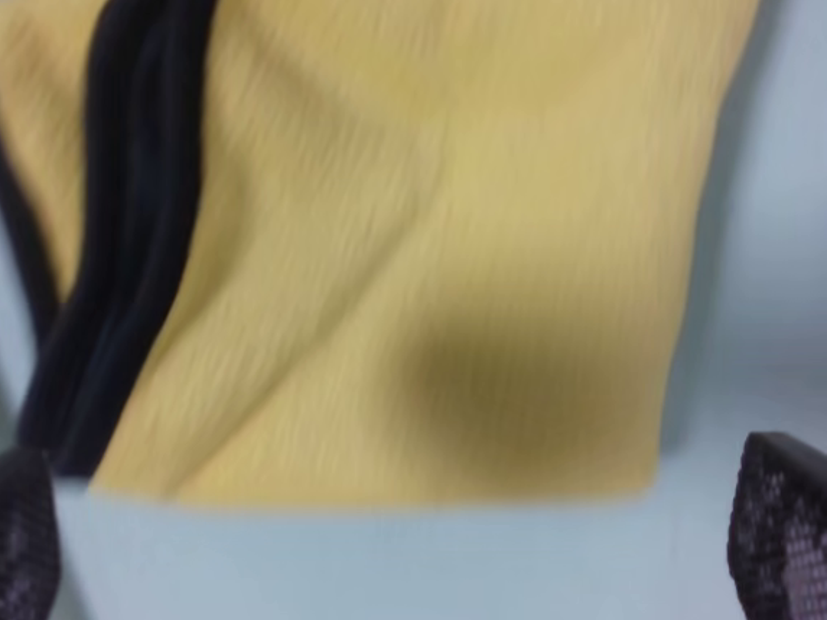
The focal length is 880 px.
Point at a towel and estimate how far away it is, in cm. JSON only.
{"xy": [410, 224], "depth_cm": 19.9}
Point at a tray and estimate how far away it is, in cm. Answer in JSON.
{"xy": [380, 570], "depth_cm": 24.7}
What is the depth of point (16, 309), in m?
0.230
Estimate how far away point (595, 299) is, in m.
0.198
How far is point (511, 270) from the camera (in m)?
0.197
